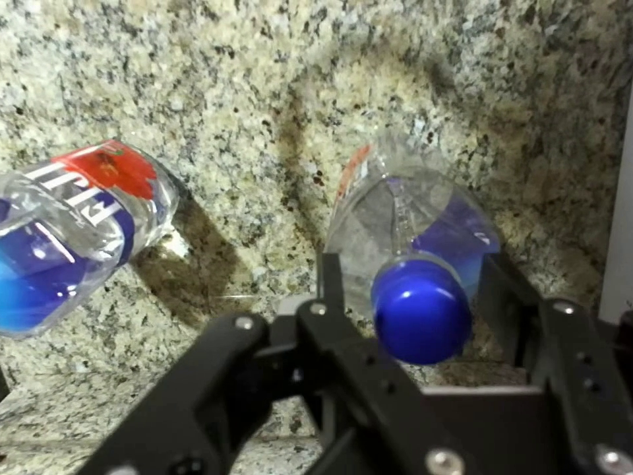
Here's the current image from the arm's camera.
What depth would a depth sensor at the camera report for the surface at column 121, row 121?
A: 3.1 in
B: 1.5 in
C: 12.4 in
D: 6.2 in
-> C
What depth would a depth sensor at the camera report for the surface at column 49, row 109?
A: 6.8 in
B: 41.5 in
C: 22.7 in
D: 12.4 in
-> D
What depth would a depth sensor at the camera report for the surface at column 615, row 445?
A: 2.8 in
B: 1.4 in
-> A
What depth would a depth sensor at the camera report for the surface at column 322, row 42?
A: 20.3 in
B: 11.3 in
C: 65.0 in
D: 36.3 in
-> B
What depth would a depth sensor at the camera report for the surface at column 489, row 416?
A: 1.7 in
B: 7.1 in
C: 3.5 in
-> C
What depth would a depth sensor at the camera report for the surface at column 567, row 415?
A: 33.0 in
B: 15.2 in
C: 7.0 in
D: 3.2 in
-> D
In this picture, how far from the camera is the surface at column 486, row 123?
A: 11.7 in
B: 5.9 in
C: 3.0 in
-> A
Compute the norm of the vector from the surface at column 486, row 123 to the surface at column 121, row 121.
A: 15.4 in
B: 9.1 in
C: 26.2 in
D: 5.4 in
-> B
